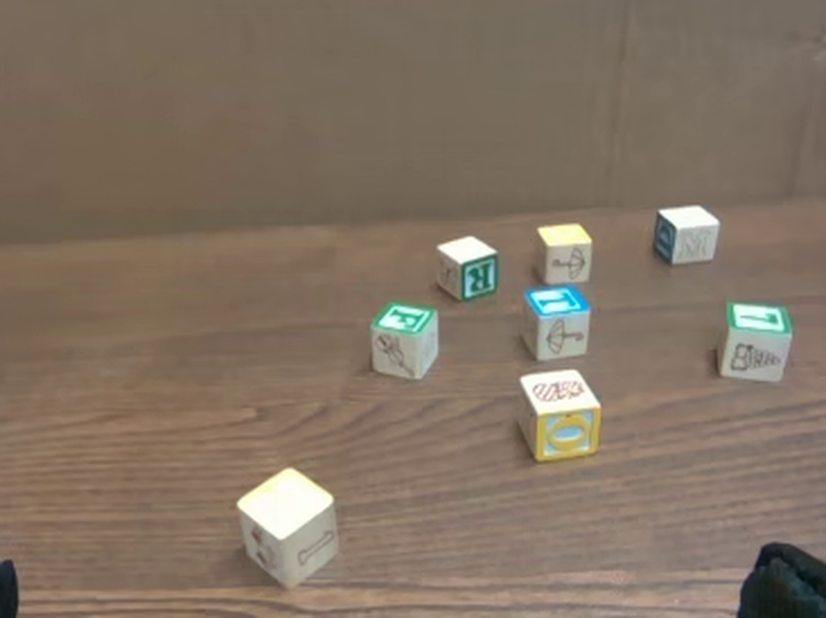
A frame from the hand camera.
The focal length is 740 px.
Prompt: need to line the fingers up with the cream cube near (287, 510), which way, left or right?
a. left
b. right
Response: a

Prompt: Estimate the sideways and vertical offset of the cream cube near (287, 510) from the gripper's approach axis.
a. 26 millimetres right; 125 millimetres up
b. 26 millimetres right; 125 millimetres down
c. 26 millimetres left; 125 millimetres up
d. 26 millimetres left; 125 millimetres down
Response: d

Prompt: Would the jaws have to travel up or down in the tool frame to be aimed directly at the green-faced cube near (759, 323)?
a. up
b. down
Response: b

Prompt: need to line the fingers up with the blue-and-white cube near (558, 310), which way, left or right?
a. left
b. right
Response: b

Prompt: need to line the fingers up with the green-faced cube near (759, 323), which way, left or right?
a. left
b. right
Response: b

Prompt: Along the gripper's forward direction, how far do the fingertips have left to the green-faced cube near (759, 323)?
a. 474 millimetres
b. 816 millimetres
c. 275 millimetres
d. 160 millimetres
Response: c

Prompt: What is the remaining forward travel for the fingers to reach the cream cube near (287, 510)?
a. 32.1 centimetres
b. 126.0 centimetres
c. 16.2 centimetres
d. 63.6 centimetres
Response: c

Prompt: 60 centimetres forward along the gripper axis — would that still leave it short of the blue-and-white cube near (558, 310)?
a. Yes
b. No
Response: b

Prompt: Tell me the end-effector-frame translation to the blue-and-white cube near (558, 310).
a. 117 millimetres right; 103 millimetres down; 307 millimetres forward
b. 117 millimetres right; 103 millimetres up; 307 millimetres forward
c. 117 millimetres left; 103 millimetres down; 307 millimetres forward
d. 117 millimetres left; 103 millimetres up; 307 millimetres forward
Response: a

